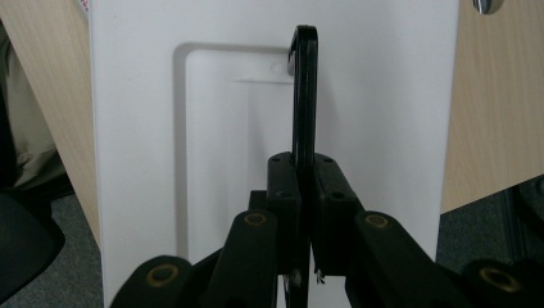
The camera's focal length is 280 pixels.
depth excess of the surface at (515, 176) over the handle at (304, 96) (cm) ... 29.6
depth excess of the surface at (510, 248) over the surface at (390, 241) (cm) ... 118.0
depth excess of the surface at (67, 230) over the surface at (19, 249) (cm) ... 61.4
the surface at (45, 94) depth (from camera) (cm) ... 26.6
